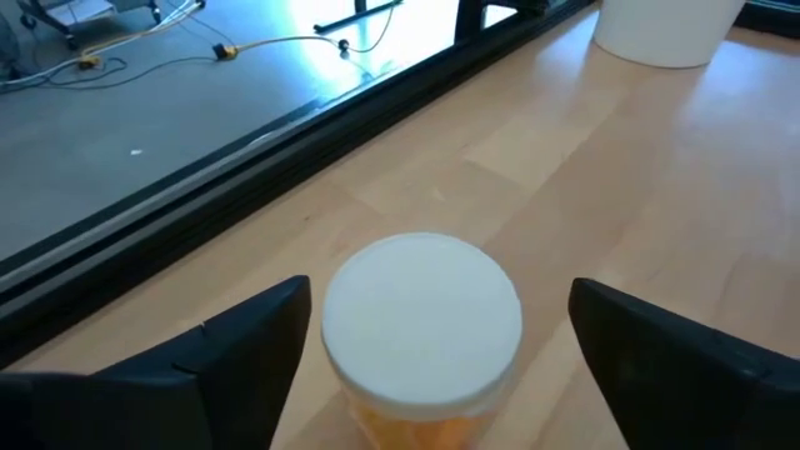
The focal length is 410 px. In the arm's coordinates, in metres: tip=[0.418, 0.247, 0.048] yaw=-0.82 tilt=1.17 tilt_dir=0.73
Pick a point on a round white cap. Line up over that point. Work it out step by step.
Round white cap: pixel (424, 328)
Spot straight below the gripper: (441, 299)
Offset right in the image ~ -0.006 m
Offset up in the image ~ -0.017 m
Image right, in the arm's axes = (cos(yaw), sin(yaw)) = (cos(-0.82), sin(-0.82)) = (0.682, -0.731)
Image up, in the arm's axes = (-sin(yaw), cos(yaw)) = (0.731, 0.682)
Move = offset right * image right + offset up * image up = -0.006 * (0.682, -0.731) + (-0.017) * (0.731, 0.682) = (-0.017, -0.007) m
Goal = tip + move = (0.418, 0.247) + (-0.017, -0.007) = (0.401, 0.240) m
Length of the move = sqrt((-0.017)**2 + (-0.007)**2) = 0.018 m
Lined up before the move (within 0.02 m)? 0.018 < 0.02, so yes
